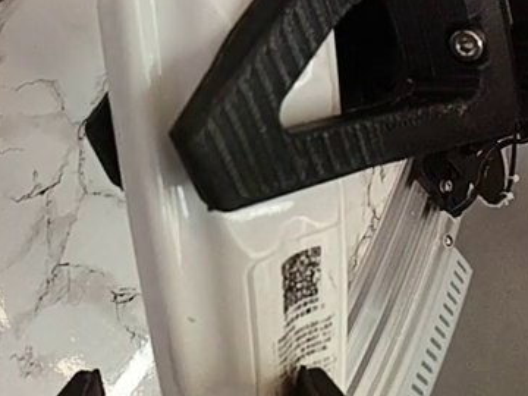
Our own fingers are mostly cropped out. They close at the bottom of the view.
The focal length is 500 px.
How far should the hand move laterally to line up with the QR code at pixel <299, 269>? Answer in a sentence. Compared with the fingertips, the QR code at pixel <299, 269> sits off to the side by 0.019m right.
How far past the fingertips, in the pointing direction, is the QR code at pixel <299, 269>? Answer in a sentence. In the pointing direction, the distance still to close between the jaws and the QR code at pixel <299, 269> is 0.008m.
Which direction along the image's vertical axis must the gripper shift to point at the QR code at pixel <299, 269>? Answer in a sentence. From the wrist cam's viewpoint, getting the tool on the QR code at pixel <299, 269> means going up.
